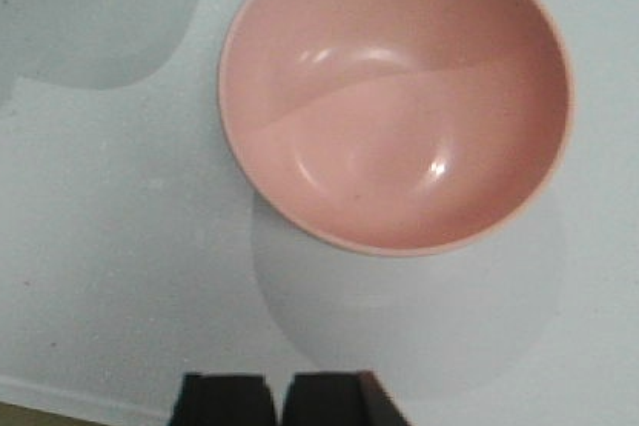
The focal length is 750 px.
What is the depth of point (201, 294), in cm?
32.4
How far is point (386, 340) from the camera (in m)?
0.319
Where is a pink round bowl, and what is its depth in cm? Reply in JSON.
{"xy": [395, 71], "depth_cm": 33.7}
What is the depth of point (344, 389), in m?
0.106
